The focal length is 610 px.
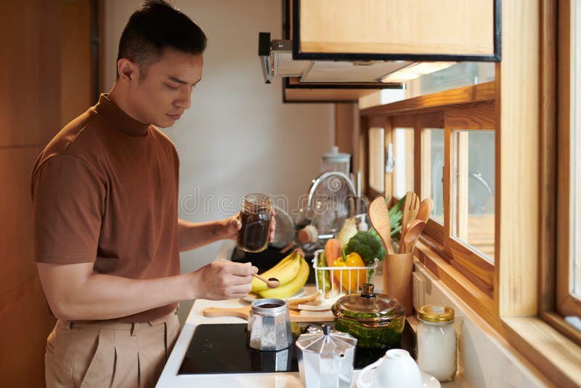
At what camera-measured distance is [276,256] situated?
2.57m

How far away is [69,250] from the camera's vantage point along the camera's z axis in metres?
1.40

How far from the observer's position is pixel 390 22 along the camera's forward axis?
111 centimetres

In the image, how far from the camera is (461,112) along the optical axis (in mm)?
1632

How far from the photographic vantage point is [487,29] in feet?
3.68

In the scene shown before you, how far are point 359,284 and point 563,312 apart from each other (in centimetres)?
94

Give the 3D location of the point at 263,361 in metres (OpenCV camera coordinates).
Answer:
(-0.06, 0.40, 1.43)

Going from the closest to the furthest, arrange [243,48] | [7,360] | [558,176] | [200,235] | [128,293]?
[558,176]
[128,293]
[200,235]
[7,360]
[243,48]

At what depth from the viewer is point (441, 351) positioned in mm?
1277

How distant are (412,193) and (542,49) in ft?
2.56

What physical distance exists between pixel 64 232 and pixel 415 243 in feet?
3.09

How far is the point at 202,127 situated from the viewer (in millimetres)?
3850

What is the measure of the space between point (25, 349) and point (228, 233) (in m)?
1.59

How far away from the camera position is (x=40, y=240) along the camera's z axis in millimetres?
1407

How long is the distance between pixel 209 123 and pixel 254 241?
225 cm

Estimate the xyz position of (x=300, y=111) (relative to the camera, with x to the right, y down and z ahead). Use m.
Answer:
(0.06, -0.53, 3.88)

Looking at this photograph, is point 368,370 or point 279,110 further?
point 279,110

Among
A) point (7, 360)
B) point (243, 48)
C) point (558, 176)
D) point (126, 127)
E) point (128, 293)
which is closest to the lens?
point (558, 176)

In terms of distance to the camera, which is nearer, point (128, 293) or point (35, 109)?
point (128, 293)

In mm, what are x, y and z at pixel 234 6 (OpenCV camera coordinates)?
(-343, -1160, 3748)

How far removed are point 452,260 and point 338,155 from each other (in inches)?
51.7

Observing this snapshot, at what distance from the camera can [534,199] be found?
114cm

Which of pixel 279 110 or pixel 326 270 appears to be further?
pixel 279 110
